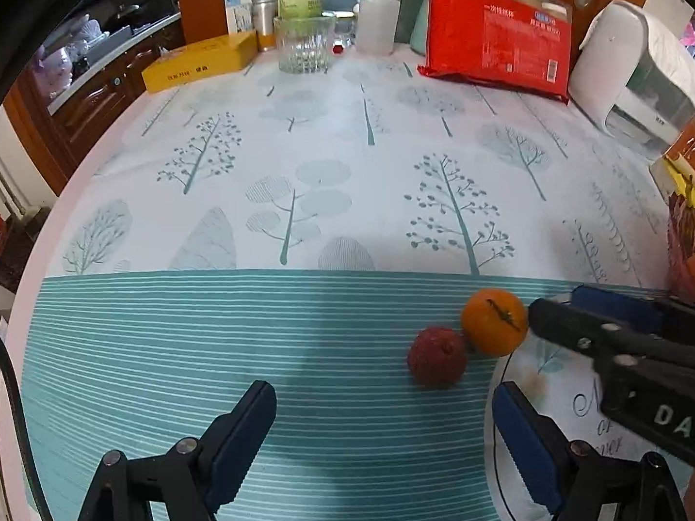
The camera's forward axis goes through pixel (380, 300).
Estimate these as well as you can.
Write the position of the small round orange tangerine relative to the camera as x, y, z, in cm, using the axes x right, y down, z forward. (5.9, 0.9, 14.8)
